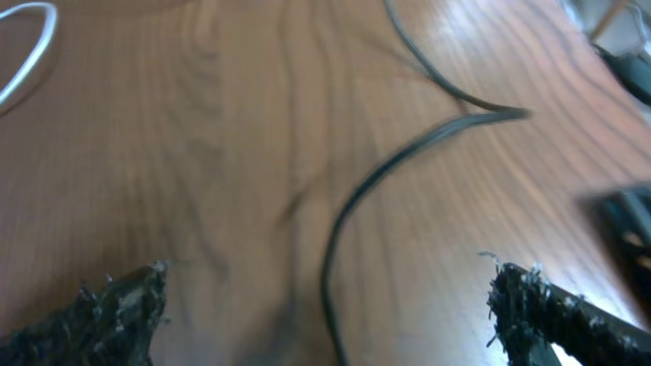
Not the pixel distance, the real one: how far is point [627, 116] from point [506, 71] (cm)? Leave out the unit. 7.7
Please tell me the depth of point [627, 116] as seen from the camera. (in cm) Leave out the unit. 20.8
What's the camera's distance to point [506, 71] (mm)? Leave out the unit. 231
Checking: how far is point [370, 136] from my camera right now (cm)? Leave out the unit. 21.5
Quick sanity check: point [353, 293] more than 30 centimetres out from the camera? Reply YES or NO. NO
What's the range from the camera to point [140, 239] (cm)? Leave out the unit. 19.5
